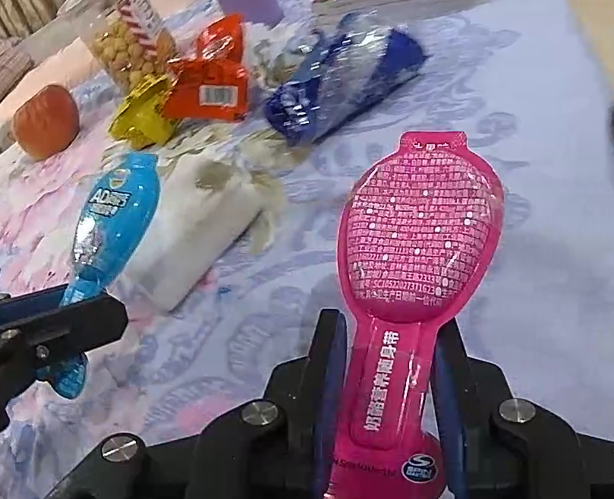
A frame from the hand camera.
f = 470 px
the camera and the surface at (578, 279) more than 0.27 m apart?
no

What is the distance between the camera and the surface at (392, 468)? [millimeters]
94 mm

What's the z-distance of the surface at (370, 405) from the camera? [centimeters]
9.9 cm

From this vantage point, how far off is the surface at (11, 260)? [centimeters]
36.6 cm

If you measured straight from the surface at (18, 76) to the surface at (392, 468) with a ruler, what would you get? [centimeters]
277.7 cm

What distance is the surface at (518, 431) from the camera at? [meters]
0.069 m

